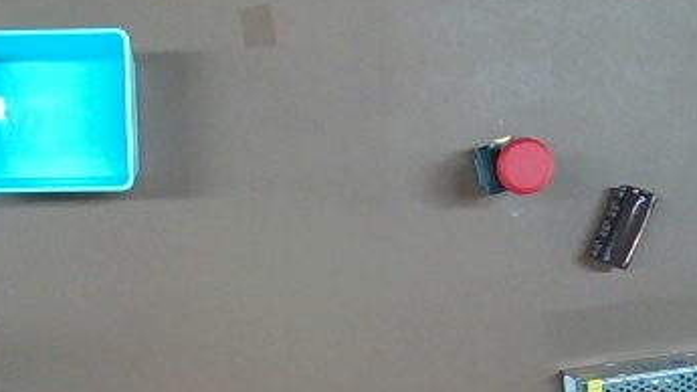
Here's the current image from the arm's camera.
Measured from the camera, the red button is twenty-one inches away.
